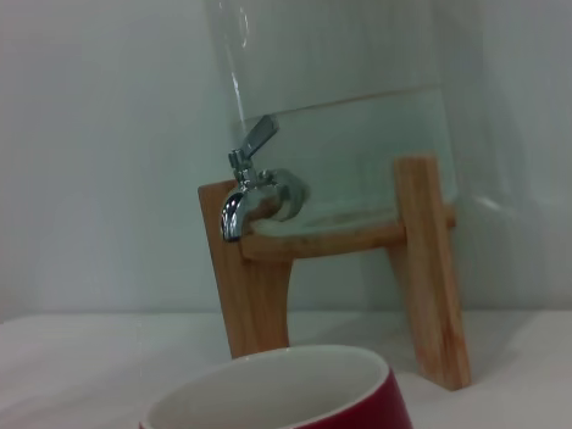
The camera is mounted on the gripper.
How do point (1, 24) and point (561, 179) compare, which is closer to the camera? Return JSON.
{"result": "point (561, 179)"}
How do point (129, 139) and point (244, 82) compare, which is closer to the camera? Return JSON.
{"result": "point (244, 82)"}
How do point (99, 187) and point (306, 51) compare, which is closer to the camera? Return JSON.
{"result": "point (306, 51)"}
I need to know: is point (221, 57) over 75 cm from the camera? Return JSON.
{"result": false}
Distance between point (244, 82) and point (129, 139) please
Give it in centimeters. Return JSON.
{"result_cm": 35}
